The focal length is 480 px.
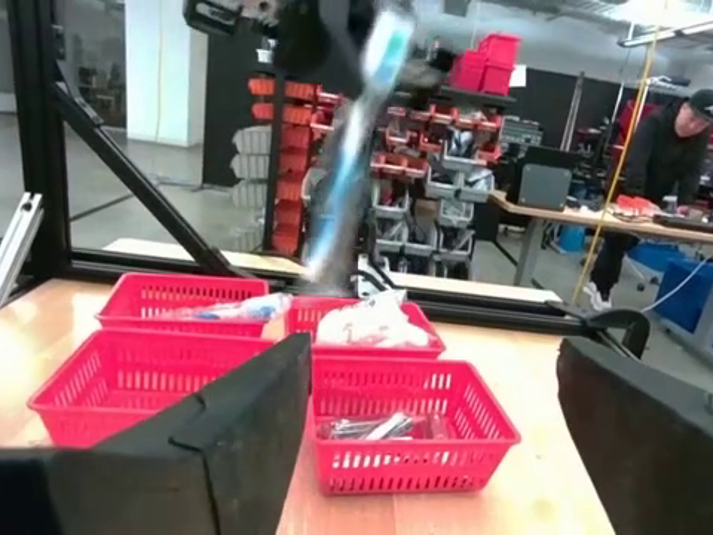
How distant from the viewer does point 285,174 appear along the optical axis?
2551 mm

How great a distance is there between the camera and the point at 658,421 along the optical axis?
0.223 feet

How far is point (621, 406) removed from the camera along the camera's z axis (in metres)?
0.077

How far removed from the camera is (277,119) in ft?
8.033

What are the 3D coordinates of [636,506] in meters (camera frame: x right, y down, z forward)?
(0.045, 0.038, 0.074)

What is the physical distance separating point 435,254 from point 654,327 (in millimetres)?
1802

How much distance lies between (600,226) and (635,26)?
11.300 ft

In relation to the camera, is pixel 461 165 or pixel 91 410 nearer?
pixel 91 410

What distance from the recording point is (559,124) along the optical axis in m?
4.679

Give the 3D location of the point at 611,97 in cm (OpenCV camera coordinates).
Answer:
(251.8, -168.0, 457.4)

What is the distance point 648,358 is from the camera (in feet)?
8.473

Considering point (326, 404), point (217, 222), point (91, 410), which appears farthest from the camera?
point (217, 222)

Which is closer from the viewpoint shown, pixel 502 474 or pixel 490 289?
pixel 502 474

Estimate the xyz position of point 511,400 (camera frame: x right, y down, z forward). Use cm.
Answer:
(16.1, 13.7, 48.6)

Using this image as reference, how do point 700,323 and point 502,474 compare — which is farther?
point 700,323

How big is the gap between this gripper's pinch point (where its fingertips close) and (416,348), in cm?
34.7

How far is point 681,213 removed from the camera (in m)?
2.406

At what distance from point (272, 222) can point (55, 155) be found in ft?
6.821

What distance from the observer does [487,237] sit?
369.8cm

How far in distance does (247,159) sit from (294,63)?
8.115 feet

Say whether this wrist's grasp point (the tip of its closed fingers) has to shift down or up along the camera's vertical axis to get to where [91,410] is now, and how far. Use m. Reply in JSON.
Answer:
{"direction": "down", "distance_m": 0.073}

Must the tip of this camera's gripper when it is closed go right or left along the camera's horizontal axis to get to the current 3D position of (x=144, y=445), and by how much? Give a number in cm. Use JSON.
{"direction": "left", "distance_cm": 4.3}

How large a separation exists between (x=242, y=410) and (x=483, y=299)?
0.668 meters

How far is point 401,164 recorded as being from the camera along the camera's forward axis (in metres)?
2.248

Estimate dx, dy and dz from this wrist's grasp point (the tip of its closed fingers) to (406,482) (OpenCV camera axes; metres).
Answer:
(0.019, 0.136, 0.235)

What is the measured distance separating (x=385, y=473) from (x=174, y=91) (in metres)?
4.840

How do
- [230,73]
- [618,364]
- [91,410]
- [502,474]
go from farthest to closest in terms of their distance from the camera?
[230,73] → [502,474] → [91,410] → [618,364]
